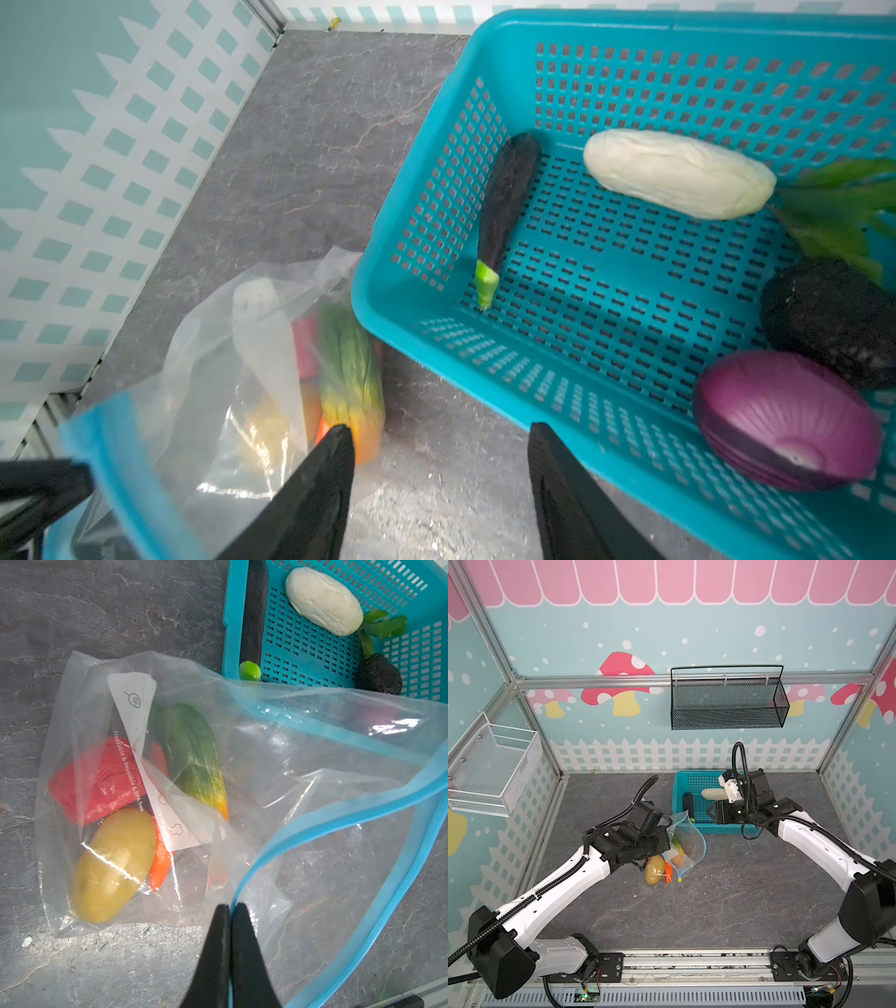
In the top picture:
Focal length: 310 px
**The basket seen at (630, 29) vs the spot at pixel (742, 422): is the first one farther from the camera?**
Yes

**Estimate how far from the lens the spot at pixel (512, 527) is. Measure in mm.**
That's 247 millimeters.

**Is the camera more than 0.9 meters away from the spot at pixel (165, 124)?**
No

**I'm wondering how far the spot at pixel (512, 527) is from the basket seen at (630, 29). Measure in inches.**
approx 14.0 inches

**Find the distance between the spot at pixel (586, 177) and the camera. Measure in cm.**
Roughly 30.0 centimeters from the viewpoint.

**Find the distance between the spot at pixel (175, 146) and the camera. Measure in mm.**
Looks like 559 millimeters.

